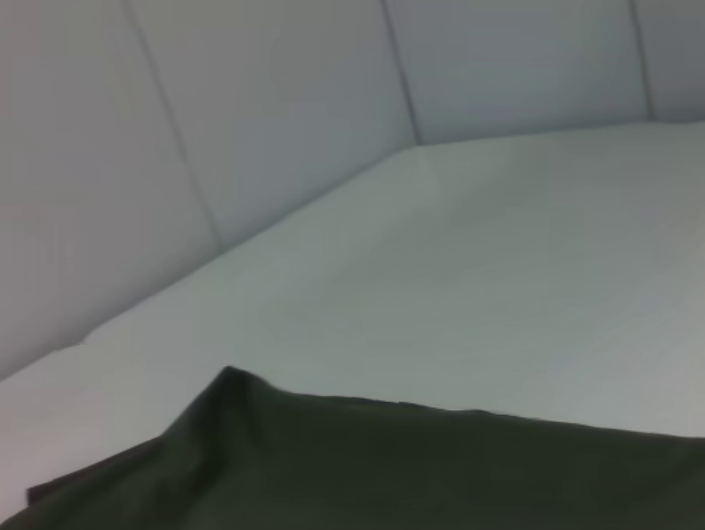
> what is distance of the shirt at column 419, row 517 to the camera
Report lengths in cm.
Roughly 45.1 centimetres
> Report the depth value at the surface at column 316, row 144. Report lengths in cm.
Roughly 117.6 centimetres
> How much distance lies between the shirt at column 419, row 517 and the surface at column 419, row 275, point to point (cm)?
Roughly 36.0 centimetres
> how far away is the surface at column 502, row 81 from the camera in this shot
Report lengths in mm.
Roughly 1122 millimetres
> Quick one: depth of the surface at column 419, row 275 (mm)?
Roughly 789 millimetres
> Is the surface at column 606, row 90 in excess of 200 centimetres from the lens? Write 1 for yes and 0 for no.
0
